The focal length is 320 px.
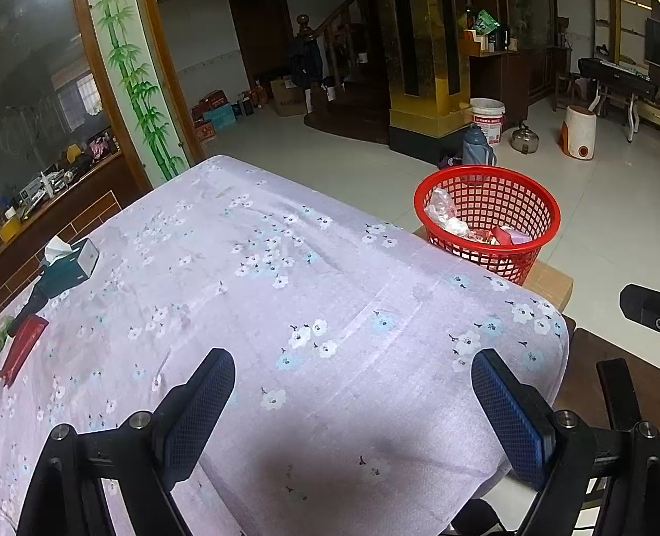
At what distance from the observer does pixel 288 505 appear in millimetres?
206

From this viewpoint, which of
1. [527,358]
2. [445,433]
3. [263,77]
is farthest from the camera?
[263,77]

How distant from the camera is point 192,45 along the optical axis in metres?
3.467

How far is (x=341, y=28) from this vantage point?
106.87 inches

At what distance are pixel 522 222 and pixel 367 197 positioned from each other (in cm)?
152.9

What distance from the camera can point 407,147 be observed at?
2207 mm

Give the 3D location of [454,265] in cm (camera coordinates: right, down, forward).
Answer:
(14.3, -0.2, 35.0)

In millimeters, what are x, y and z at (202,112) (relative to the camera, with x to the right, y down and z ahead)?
(-1818, -2141, 3853)

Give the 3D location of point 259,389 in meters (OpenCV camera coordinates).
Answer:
(-0.071, 0.120, 0.295)

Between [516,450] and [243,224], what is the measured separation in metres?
0.512

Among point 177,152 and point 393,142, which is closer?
point 177,152

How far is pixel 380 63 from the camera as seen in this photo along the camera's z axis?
2779mm

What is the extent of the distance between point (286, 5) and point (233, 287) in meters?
5.271

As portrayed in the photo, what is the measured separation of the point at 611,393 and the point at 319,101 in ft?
11.654

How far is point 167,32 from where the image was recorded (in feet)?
10.243

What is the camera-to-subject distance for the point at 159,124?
112.0cm

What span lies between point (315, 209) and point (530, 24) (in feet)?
14.888

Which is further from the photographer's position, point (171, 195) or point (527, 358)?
point (171, 195)

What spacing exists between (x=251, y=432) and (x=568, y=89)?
446.6cm

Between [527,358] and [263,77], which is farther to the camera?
[263,77]

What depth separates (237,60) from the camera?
3952mm

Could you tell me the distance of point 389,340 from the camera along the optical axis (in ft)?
1.000

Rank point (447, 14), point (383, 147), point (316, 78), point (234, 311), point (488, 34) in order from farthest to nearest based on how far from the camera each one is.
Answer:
1. point (316, 78)
2. point (383, 147)
3. point (488, 34)
4. point (447, 14)
5. point (234, 311)
